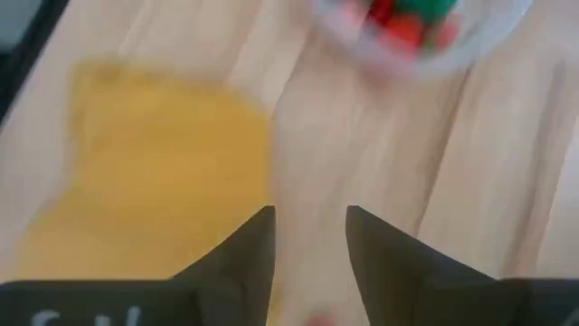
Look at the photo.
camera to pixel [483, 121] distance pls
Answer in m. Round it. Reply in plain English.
Maybe 0.24 meters.

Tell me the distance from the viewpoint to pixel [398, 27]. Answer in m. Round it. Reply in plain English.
Approximately 0.20 meters.

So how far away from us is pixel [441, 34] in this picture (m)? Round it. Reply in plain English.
The camera is 0.21 meters from pixel [441, 34].

